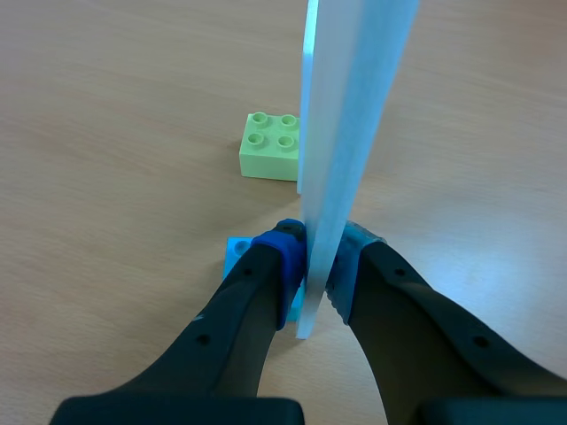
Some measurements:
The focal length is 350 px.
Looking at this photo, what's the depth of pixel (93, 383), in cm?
Approx. 13.8 centimeters.

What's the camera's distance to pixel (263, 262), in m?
Approx. 0.093 meters.

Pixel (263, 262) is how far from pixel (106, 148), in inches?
Approx. 6.1 inches.

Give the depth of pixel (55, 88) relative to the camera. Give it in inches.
Approx. 8.8 inches.

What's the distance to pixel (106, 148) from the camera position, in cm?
Approx. 20.0 centimeters.

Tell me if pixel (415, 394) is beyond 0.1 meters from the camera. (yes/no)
No.

